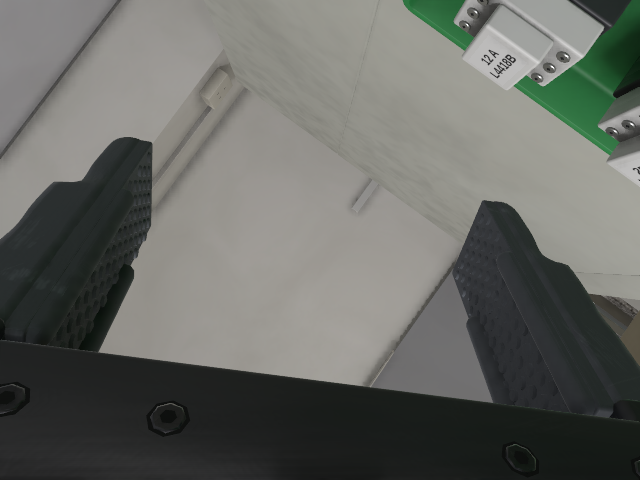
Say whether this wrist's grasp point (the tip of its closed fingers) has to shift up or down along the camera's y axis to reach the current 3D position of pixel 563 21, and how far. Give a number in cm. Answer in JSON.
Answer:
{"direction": "up", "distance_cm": 10.7}

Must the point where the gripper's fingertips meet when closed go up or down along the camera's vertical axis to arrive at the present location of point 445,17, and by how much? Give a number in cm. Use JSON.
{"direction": "up", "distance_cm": 15.8}

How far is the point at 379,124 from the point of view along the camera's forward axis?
81.2 cm

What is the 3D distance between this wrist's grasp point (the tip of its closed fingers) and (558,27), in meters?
0.203

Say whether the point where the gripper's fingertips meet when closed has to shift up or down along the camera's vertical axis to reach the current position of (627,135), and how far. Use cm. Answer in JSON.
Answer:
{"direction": "up", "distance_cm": 5.4}

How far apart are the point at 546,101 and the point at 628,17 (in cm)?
7.9

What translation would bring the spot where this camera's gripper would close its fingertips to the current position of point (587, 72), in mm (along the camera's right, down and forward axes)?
(201, -116, 228)

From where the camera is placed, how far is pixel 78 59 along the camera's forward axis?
1275 mm

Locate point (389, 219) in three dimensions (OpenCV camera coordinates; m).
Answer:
(0.218, -0.064, 1.609)

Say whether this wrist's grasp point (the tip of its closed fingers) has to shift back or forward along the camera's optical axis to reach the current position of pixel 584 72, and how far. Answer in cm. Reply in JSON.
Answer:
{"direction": "forward", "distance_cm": 22.9}

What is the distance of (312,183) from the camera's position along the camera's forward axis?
1608 millimetres

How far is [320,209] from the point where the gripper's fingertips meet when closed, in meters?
1.455

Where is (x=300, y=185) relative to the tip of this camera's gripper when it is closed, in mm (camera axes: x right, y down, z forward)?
(-60, -163, 1454)

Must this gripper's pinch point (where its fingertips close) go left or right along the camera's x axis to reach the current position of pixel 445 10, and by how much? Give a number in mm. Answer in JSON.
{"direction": "right", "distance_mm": 96}

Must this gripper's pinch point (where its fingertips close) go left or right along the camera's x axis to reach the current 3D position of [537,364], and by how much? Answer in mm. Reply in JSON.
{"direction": "right", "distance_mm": 48}

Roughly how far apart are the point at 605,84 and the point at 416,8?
0.151 meters

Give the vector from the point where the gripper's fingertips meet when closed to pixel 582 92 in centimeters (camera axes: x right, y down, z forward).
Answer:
(19.8, -10.2, 23.0)

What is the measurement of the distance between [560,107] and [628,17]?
3.12 inches

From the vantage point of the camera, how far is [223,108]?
1568 millimetres

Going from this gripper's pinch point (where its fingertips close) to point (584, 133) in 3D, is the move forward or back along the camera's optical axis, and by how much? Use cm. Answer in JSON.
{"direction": "forward", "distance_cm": 23.1}
